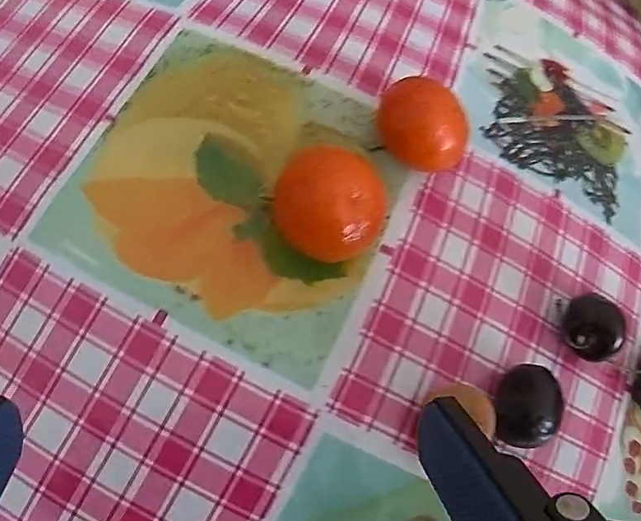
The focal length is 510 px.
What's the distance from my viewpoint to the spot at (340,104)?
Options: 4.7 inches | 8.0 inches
8.0 inches
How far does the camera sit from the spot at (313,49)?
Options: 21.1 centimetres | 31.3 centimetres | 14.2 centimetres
21.1 centimetres
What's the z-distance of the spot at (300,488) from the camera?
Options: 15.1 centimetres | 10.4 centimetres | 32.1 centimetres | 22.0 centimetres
15.1 centimetres
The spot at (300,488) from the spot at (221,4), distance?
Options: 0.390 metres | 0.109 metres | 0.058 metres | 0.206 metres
0.206 metres
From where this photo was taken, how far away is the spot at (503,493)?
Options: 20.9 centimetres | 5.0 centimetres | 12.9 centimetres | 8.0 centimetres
8.0 centimetres
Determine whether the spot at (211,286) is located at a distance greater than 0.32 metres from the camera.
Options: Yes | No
No
